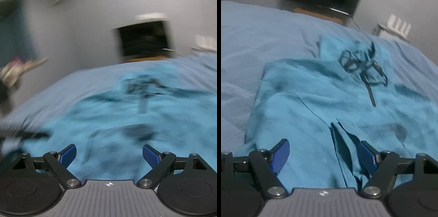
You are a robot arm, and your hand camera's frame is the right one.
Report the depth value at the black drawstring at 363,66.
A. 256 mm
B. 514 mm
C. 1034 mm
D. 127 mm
B
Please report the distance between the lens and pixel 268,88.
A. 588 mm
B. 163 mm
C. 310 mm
C
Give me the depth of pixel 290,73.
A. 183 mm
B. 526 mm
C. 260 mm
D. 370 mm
D
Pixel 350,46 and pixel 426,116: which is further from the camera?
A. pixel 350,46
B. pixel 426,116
A
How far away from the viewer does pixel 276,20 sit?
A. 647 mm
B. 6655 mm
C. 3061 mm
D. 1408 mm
A
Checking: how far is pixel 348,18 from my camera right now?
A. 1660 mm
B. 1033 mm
A
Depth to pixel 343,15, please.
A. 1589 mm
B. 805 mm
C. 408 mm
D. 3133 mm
A
